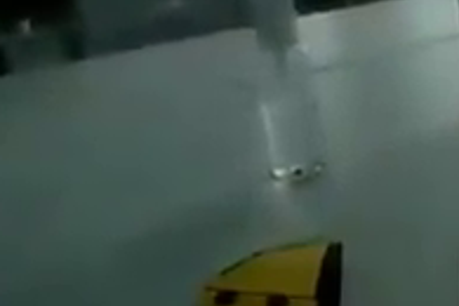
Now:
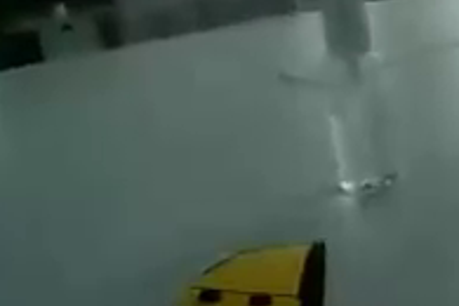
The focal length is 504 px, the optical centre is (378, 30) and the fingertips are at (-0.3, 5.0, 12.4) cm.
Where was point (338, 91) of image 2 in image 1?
[269, 83]
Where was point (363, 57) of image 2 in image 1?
[291, 50]
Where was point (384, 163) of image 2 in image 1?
[314, 151]
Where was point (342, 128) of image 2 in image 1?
[273, 117]
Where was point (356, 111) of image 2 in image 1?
[285, 101]
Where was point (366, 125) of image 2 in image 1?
[295, 115]
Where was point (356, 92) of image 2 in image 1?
[285, 83]
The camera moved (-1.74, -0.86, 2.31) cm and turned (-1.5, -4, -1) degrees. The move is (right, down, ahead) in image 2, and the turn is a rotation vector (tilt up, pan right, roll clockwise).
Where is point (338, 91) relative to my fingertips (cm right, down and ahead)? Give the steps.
Match in image 1: (269, 83)
Lens distortion: too large to triangulate
Depth by eye ≈ 24.7 cm
Right of the camera = (x - centre x) * depth / focal length = (338 - 378) * 24.7 / 504 = -2.0 cm
Down from the camera = (y - centre y) * depth / focal length = (91 - 30) * 24.7 / 504 = 3.0 cm
From the fingertips = (right, down, depth) - fingertips = (-2.0, 3.0, 24.7) - (-0.3, 5.0, 12.4) = (-1.7, -2.0, 12.3) cm
Between the fingers? no
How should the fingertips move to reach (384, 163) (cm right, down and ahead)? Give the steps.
Match in image 1: (314, 151)
Lens distortion: too large to triangulate
Depth by eye ≈ 26.1 cm
Right of the camera = (x - centre x) * depth / focal length = (384 - 378) * 26.1 / 504 = 0.3 cm
Down from the camera = (y - centre y) * depth / focal length = (163 - 30) * 26.1 / 504 = 6.9 cm
From the fingertips = (right, down, depth) - fingertips = (0.3, 6.9, 26.1) - (-0.3, 5.0, 12.4) = (0.6, 1.9, 13.7) cm
Between the fingers? no
